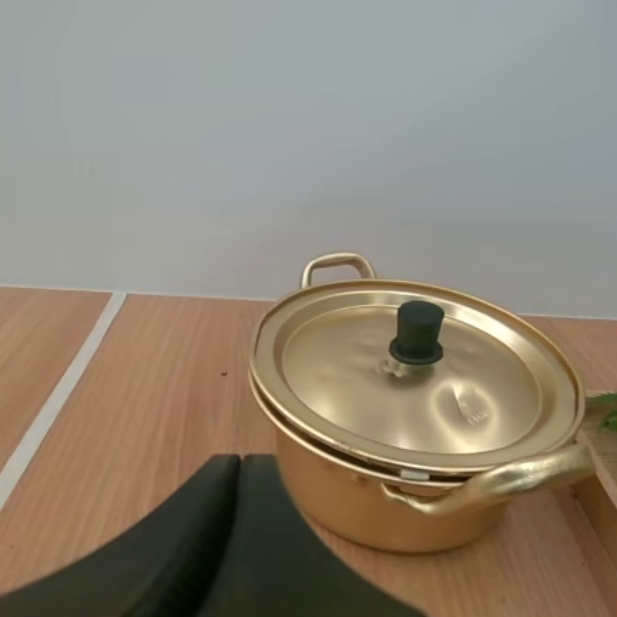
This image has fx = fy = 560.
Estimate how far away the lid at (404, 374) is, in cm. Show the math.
Actual span ≈ 16.4 cm
Edge pixels: (261, 322), (571, 434)
Span in the image = √((571 − 261)² + (434 − 322)²) = 330 px
Distance from the camera = focal length × actual span / span in the image = 560 × 16.4 / 330 = 27.8 cm
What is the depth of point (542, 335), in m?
0.311
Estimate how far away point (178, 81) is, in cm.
40.3
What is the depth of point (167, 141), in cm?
42.5
